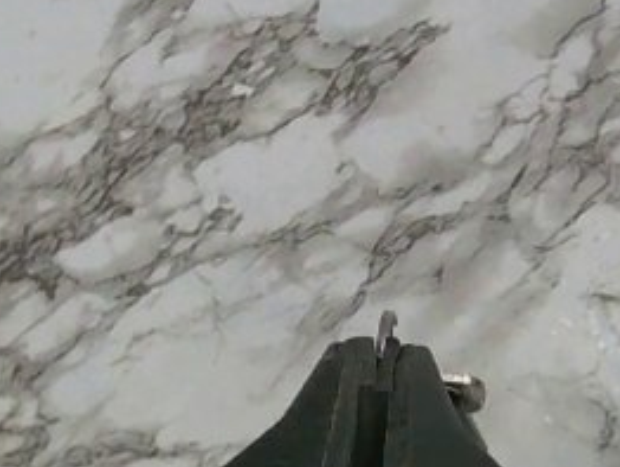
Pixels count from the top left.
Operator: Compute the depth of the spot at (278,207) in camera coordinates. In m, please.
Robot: 0.364 m
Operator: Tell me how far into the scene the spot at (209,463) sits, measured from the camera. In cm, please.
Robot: 32.5 cm
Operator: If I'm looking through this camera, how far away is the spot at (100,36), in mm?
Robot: 400 mm
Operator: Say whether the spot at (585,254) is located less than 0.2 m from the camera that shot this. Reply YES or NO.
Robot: NO
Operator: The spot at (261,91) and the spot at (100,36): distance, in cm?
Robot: 7.3 cm
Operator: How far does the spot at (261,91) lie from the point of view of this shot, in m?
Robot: 0.386 m
